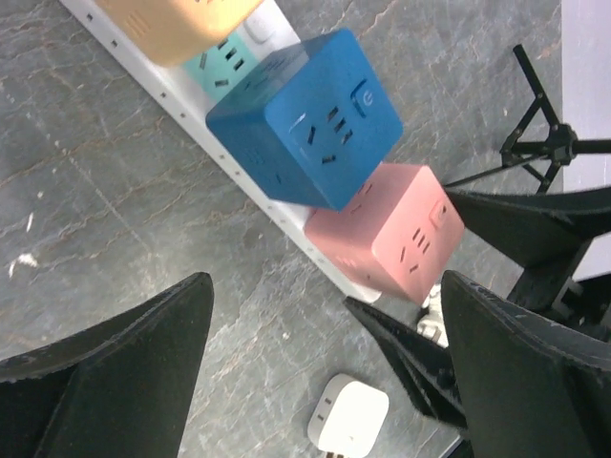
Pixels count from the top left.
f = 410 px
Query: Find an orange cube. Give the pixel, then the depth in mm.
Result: <177, 19>, 143 millimeters
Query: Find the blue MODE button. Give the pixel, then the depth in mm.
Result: not in view
